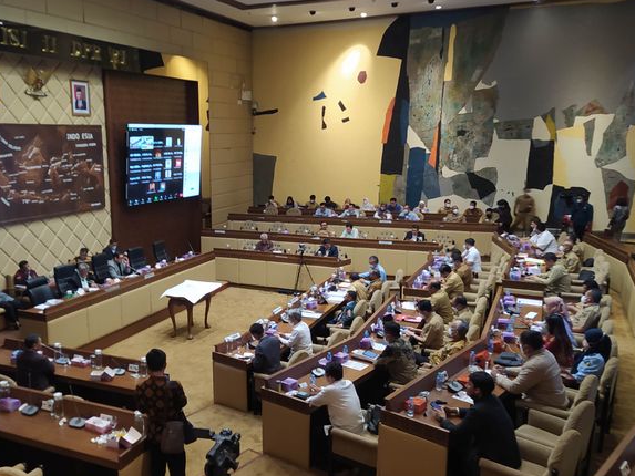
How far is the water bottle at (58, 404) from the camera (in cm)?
472.7
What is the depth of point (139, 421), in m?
4.359
